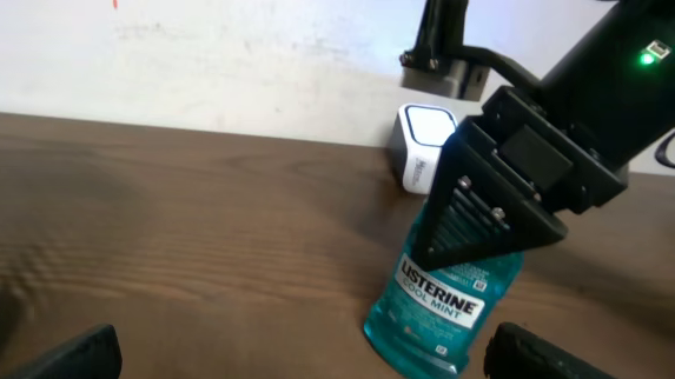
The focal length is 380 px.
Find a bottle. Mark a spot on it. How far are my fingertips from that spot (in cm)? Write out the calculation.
Where the fingertips would meet: at (297, 345), depth ≈ 9.5 cm
Bottle: at (432, 308), depth ≈ 24.3 cm
Ahead = object depth − fingertip depth = 24.3 − 9.5 = 14.8 cm
Right of the fingertips ≈ 8.5 cm
Down from the fingertips ≈ 2.9 cm
Distance = √(ahead² + right² + down²) = √(14.8² + 8.5² + 2.9²) = 17.3 cm
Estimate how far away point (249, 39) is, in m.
0.533
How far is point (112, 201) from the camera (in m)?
0.415
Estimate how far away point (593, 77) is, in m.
0.170
